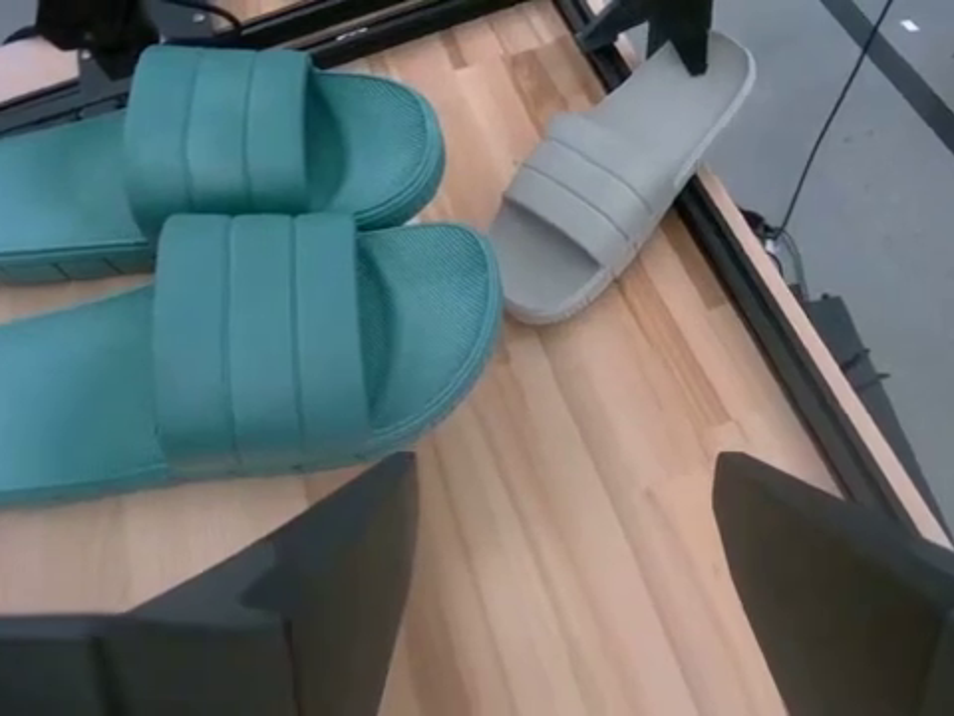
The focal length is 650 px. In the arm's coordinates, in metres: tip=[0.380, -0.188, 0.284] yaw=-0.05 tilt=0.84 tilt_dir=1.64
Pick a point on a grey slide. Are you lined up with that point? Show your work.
Grey slide: pixel (597, 181)
Where the gripper would land if it went straight down: (598, 630)
Offset right in the image ≈ 0.015 m
Offset up in the image ≈ 0.263 m
Image right, in the arm's axes = (cos(yaw), sin(yaw)) = (cos(-0.05), sin(-0.05)) = (0.999, -0.050)
Image up, in the arm's axes = (-sin(yaw), cos(yaw)) = (0.050, 0.999)
Move = offset right · image right + offset up · image up = 0.015 · (0.999, -0.050) + 0.263 · (0.050, 0.999) = (0.028, 0.262) m
New position = tip + move = (0.380, -0.188) + (0.028, 0.262) = (0.408, 0.074) m
Distance to move = √(0.028² + 0.262²) = 0.263 m
Lined up (within 0.02 m)? 0.263 ≥ 0.02, so no
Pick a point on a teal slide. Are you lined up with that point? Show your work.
Teal slide: pixel (297, 349)
Where the gripper would land if it went straight down: (598, 630)
Offset right in the image ≈ -0.101 m
Offset up in the image ≈ 0.078 m
Image right, in the arm's axes = (cos(yaw), sin(yaw)) = (cos(-0.05), sin(-0.05)) = (0.999, -0.050)
Image up, in the arm's axes = (-sin(yaw), cos(yaw)) = (0.050, 0.999)
Move = offset right · image right + offset up · image up = -0.101 · (0.999, -0.050) + 0.078 · (0.050, 0.999) = (-0.097, 0.083) m
New position = tip + move = (0.380, -0.188) + (-0.097, 0.083) = (0.283, -0.105) m
Distance to move = √((-0.097)² + 0.083²) = 0.128 m
Lined up (within 0.02 m)? 0.128 ≥ 0.02, so no
